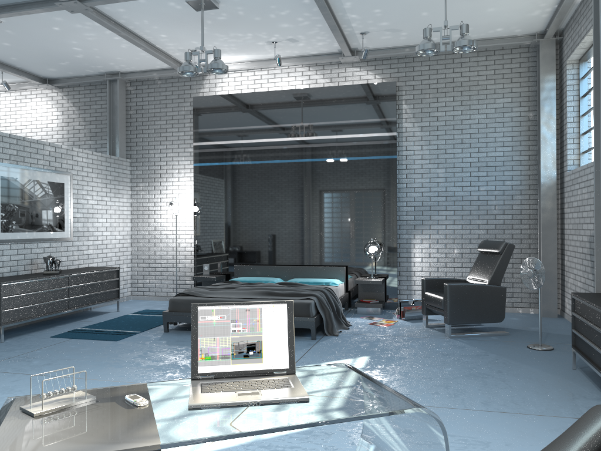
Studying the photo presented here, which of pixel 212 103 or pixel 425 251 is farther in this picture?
pixel 212 103

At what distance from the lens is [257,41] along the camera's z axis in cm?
762

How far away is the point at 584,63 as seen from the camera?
689cm

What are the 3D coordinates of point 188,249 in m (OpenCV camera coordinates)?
(-1.94, 0.42, 9.01)

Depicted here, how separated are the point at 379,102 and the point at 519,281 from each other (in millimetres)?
3394

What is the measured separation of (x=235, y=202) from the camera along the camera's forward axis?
863 centimetres

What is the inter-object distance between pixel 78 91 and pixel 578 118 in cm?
832

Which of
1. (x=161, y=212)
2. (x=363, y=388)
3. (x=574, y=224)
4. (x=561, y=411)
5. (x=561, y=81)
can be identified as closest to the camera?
(x=363, y=388)

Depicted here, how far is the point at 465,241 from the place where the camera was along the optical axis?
7.84m

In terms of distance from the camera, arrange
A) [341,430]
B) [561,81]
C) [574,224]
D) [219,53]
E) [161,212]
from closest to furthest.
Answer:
[341,430] → [219,53] → [574,224] → [561,81] → [161,212]

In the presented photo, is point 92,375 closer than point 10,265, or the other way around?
point 92,375

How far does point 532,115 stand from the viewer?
761 centimetres

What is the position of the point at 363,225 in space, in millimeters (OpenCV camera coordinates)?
(972, -5, 8090)

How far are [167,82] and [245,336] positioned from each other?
805cm

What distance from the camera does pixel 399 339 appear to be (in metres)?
5.92

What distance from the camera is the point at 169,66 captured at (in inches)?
329

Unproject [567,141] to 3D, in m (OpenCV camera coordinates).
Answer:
(3.61, -1.13, 7.03)

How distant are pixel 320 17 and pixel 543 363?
4.85m

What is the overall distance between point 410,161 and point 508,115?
1.55 metres

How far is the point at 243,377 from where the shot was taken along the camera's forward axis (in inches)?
74.1

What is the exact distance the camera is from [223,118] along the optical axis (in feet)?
28.5

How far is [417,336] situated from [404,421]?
4.29 meters

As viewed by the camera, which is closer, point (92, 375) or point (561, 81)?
point (92, 375)
